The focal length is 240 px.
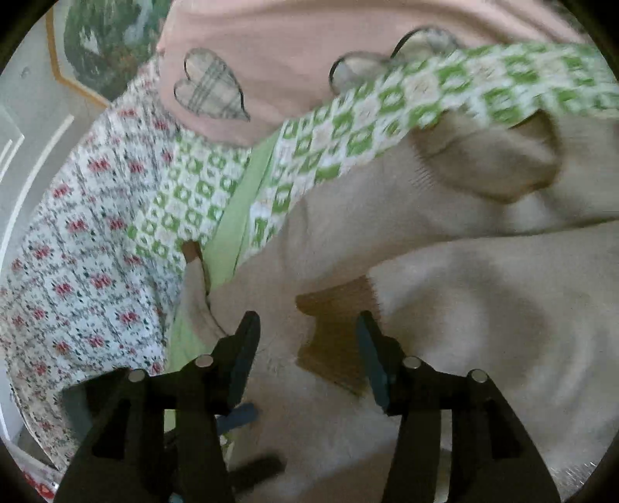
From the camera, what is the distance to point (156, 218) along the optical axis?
0.47 metres

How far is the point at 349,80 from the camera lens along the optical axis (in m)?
0.26

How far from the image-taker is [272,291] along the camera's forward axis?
0.25 metres

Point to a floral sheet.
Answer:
(77, 240)

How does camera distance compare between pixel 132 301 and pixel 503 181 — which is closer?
pixel 503 181

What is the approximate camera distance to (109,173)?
15.45 inches

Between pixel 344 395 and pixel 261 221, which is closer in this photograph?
pixel 344 395

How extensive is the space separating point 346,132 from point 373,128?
0.04 m

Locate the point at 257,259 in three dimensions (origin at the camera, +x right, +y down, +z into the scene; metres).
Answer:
(-0.061, 0.004, 0.284)

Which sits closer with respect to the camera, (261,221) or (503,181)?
(503,181)

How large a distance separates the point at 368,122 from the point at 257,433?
0.34 meters

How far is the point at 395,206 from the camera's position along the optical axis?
0.17 m

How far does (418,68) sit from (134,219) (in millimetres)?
624

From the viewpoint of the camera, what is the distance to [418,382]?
2.61 inches

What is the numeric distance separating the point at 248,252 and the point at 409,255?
0.22 metres

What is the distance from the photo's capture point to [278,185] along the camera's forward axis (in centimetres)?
30.7

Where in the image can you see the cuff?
[336,336]

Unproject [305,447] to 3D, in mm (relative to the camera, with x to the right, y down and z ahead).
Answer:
(-2, 164, 156)

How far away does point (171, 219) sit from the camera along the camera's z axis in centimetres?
48.4
